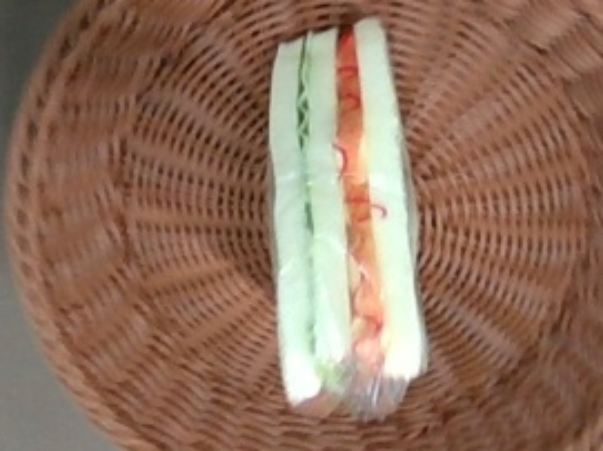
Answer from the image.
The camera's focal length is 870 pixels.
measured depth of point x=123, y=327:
0.41 metres.
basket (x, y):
x=564, y=78
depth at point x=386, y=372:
0.32 metres.
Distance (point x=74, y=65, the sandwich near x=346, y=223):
0.13 metres.
